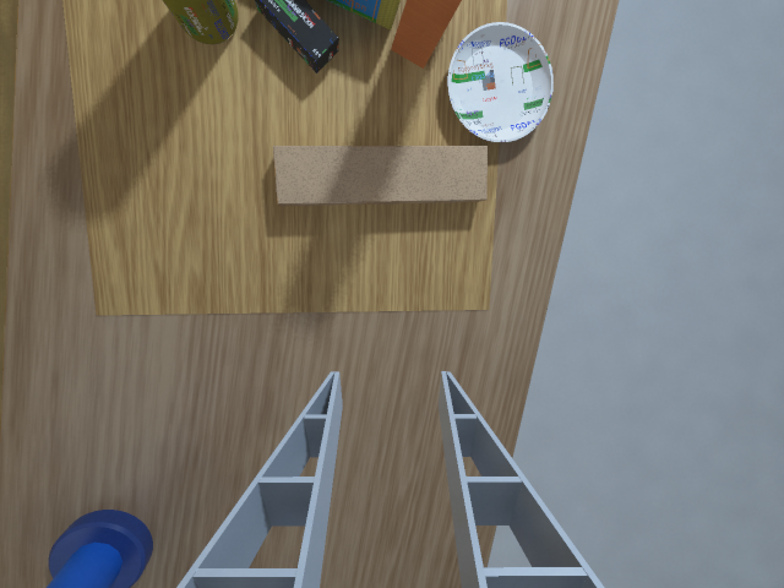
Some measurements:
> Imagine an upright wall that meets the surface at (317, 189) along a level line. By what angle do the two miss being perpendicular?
0 degrees.
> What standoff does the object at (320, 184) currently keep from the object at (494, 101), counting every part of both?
7 mm.
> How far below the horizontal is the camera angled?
77 degrees.
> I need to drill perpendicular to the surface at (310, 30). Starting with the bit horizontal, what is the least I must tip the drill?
90 degrees.
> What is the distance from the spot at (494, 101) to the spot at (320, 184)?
201 mm.
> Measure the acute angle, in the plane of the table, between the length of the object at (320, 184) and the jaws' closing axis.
2 degrees.
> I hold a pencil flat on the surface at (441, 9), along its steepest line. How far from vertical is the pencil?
0 degrees.
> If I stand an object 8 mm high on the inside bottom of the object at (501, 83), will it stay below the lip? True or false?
True.
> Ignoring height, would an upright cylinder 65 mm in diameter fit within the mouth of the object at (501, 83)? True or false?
True.
